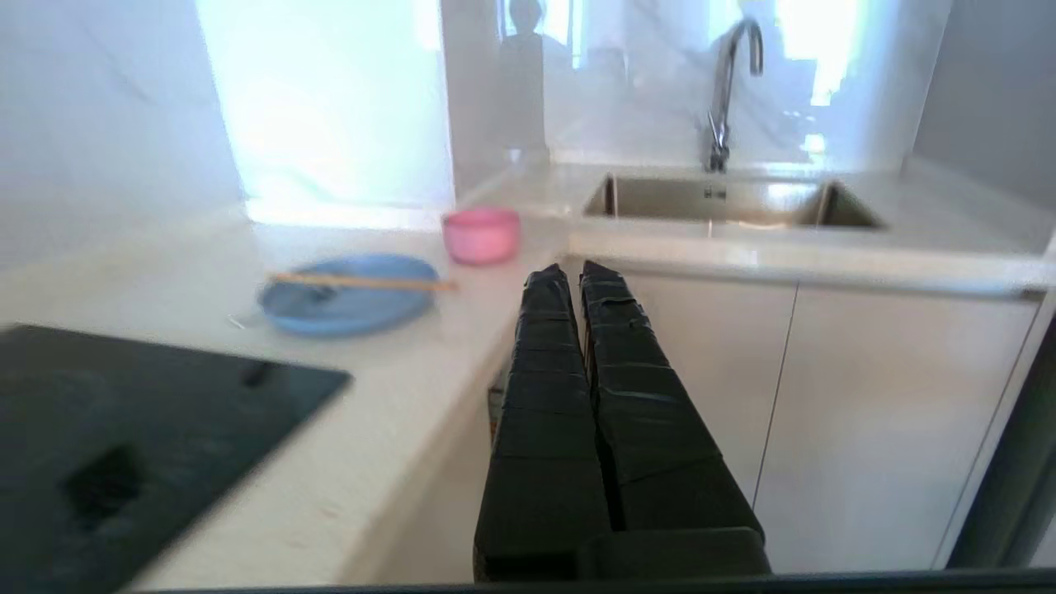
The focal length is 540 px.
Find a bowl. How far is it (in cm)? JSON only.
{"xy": [482, 229], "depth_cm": 81.1}
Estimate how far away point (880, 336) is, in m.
0.82
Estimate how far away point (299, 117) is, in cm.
90.7
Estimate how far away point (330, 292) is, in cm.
66.0
